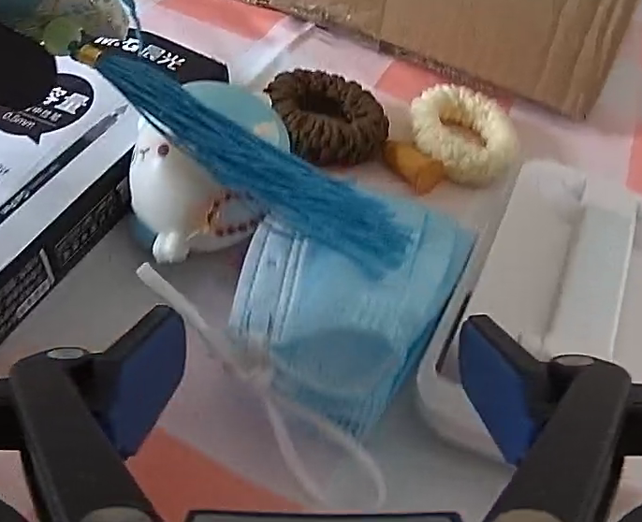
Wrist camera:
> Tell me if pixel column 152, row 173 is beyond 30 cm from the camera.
no
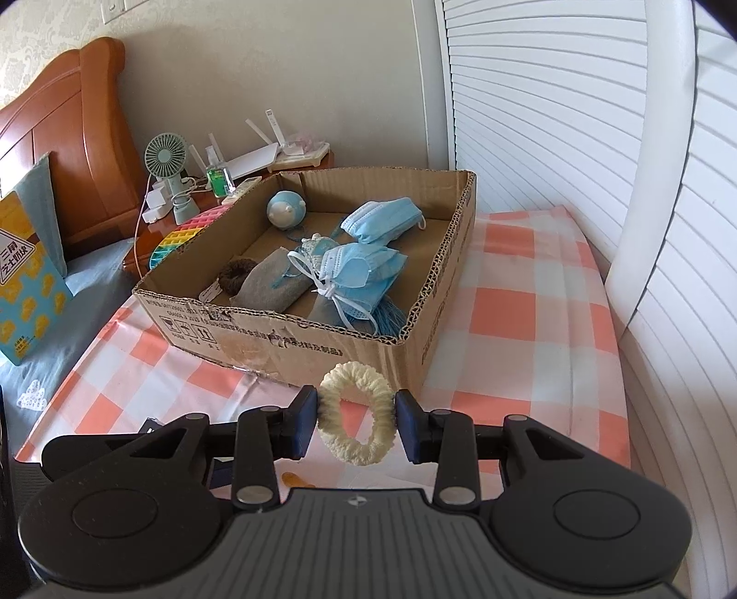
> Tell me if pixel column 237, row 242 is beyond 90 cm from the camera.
no
